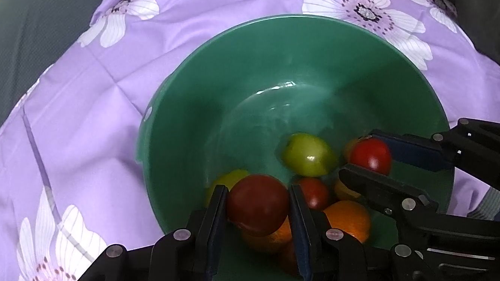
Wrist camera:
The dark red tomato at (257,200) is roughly 0.03 m across.
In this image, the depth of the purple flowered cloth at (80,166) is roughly 0.19 m.
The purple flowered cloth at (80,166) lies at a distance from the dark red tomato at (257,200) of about 0.22 m.
